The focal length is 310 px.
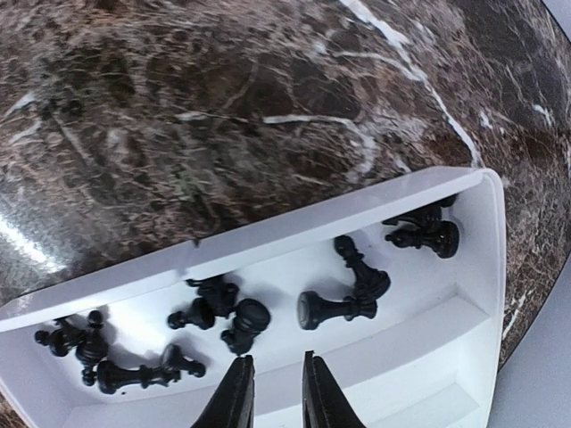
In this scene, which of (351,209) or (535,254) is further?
(535,254)

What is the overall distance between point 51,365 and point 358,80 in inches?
9.35

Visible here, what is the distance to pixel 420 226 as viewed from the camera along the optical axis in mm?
139

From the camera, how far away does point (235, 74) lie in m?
0.129

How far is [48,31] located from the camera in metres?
0.110

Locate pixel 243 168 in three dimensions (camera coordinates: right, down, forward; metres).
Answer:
(-0.015, -0.021, 0.137)

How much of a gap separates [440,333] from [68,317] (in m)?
0.200

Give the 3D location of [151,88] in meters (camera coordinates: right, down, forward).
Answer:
(-0.058, -0.058, 0.125)

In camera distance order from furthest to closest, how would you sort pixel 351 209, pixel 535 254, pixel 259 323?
pixel 535 254 > pixel 259 323 > pixel 351 209

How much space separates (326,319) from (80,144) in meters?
0.146

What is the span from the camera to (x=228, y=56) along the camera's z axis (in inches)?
4.98

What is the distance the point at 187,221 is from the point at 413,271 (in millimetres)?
118

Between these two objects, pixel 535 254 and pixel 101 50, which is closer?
pixel 101 50

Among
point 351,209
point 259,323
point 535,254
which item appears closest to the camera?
point 351,209

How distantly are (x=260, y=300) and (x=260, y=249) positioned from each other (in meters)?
0.052

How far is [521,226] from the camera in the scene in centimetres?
16.4

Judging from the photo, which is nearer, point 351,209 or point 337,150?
point 351,209

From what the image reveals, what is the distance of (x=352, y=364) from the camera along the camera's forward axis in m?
0.143

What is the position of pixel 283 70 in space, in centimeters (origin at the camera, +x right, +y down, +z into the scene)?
(0.3, -6.6, 13.1)

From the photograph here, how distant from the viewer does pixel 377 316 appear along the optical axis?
0.153m

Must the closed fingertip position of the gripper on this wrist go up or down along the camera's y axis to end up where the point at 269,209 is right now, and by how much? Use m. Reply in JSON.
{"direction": "up", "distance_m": 0.054}

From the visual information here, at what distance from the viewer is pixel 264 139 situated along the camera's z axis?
13.6 centimetres

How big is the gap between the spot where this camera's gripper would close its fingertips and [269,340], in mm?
56

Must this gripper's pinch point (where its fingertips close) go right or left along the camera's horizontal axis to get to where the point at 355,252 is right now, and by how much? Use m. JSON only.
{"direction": "right", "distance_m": 0.036}

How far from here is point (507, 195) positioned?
0.158 meters

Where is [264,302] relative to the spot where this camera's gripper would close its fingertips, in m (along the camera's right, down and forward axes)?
(-0.006, -0.009, 0.050)

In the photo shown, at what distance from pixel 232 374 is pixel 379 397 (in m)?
0.137
